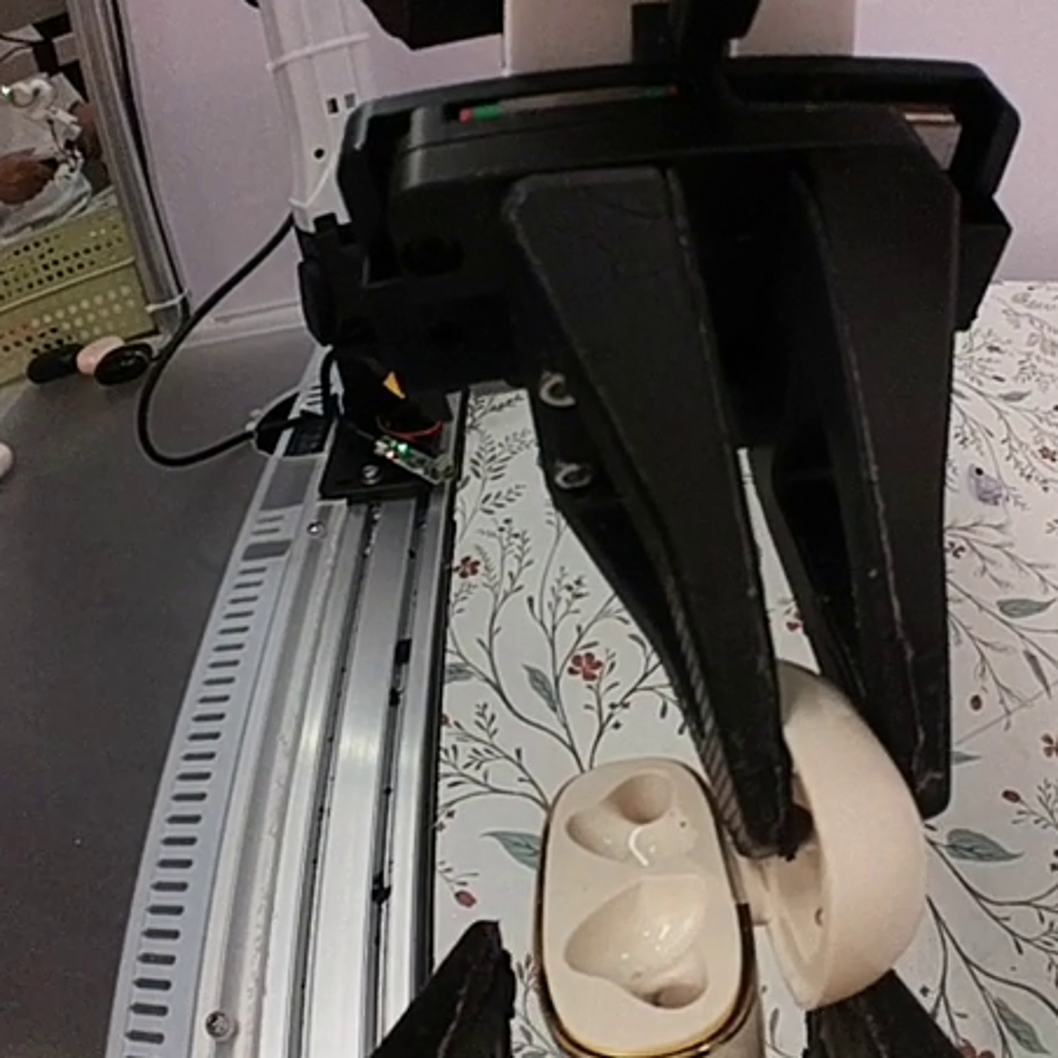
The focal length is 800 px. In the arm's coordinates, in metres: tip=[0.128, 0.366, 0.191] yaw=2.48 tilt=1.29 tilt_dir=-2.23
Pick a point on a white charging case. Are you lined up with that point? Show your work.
White charging case: at (651, 904)
Going straight down, the gripper lands at: (656, 950)
Error right in the image ≈ 0.000 m
Error up in the image ≈ -0.003 m
Image right, in the arm's axes = (cos(yaw), sin(yaw)) = (cos(2.48), sin(2.48)) = (-0.789, 0.614)
Image up, in the arm's axes = (-sin(yaw), cos(yaw)) = (-0.614, -0.789)
Move = error right × image right + error up × image up = 0.000 × (-0.789, 0.614) + (-0.003) × (-0.614, -0.789) = (0.002, 0.002) m
New position = tip + move = (0.128, 0.366) + (0.002, 0.002) = (0.130, 0.368) m
Distance to move = √(0.002² + 0.002²) = 0.003 m
Lined up (within 0.02 m)? 0.003 < 0.02, so yes
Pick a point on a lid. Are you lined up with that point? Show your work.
Lid: at (839, 909)
Going straight down, the gripper lands at: (656, 950)
Error right in the image ≈ 0.018 m
Error up in the image ≈ -0.006 m (measured in the arm's xy plane; from this camera angle, the point appears above the landing spot)
Image right, in the arm's axes = (cos(yaw), sin(yaw)) = (cos(2.48), sin(2.48)) = (-0.789, 0.614)
Image up, in the arm's axes = (-sin(yaw), cos(yaw)) = (-0.614, -0.789)
Move = error right × image right + error up × image up = 0.018 × (-0.789, 0.614) + (-0.006) × (-0.614, -0.789) = (-0.011, 0.016) m
New position = tip + move = (0.128, 0.366) + (-0.011, 0.016) = (0.117, 0.382) m
Distance to move = √((-0.011)² + 0.016²) = 0.019 m
Lined up (within 0.02 m)? 0.019 < 0.02, so yes
